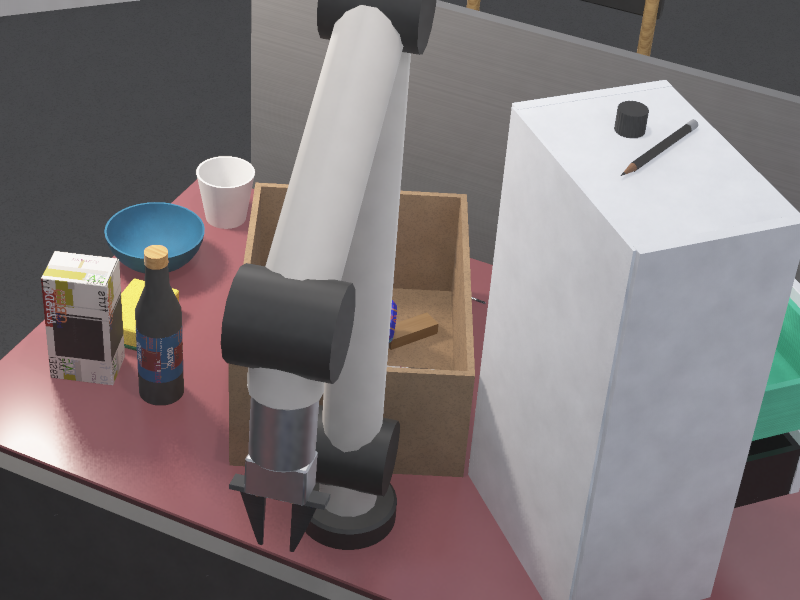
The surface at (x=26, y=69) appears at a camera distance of 13.7 ft.
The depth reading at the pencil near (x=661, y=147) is 5.4 ft.
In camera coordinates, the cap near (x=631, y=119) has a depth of 5.4 ft.
